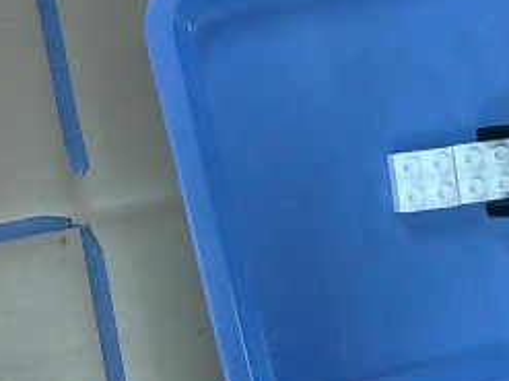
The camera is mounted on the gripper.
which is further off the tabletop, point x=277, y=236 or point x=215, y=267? It's point x=215, y=267.
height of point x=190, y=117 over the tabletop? It's 31mm up.
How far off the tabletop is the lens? It's 528mm up.
